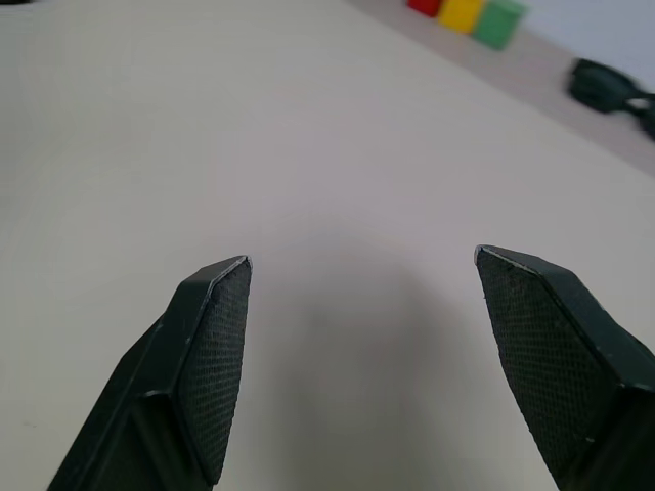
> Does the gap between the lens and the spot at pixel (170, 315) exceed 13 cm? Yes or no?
no
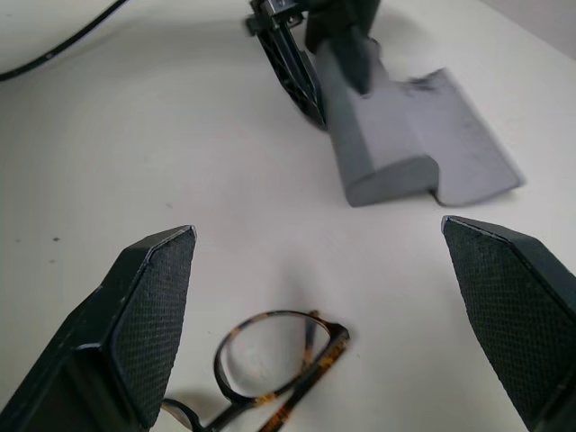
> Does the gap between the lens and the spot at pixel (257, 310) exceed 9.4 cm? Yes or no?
yes
